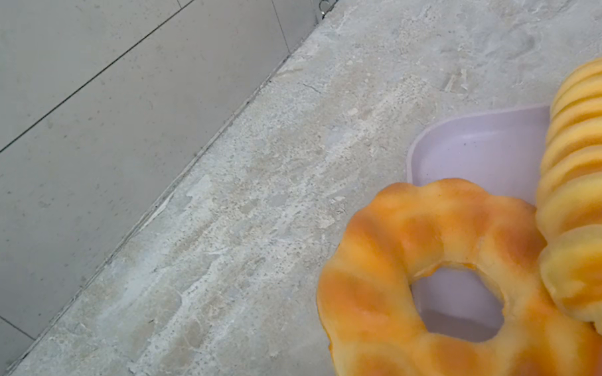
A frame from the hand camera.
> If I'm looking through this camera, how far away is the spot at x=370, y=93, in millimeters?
The depth is 308 mm.
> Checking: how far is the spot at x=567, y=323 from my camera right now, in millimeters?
Roughly 126 mm.
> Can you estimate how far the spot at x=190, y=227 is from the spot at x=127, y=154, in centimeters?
They're about 6.9 cm apart.
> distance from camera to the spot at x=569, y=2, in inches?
Roughly 12.4 in from the viewpoint.
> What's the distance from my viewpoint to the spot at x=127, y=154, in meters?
Its depth is about 0.306 m.
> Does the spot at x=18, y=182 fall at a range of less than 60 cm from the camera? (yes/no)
Yes.
